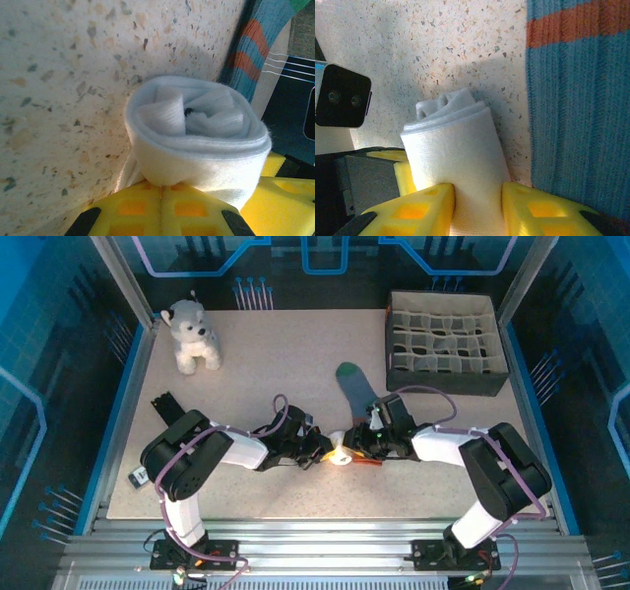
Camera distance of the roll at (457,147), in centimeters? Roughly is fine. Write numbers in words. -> Eight centimetres
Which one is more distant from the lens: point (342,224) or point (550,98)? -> Point (342,224)
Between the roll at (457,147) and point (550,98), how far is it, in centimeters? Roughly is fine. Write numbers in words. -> Four centimetres
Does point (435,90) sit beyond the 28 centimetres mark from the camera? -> Nope
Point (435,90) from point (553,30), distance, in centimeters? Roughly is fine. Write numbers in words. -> Nine centimetres
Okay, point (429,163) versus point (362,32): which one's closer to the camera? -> Point (429,163)
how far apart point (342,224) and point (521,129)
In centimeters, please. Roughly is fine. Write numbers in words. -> Twelve centimetres
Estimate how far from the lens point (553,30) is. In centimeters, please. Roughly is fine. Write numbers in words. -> Six centimetres
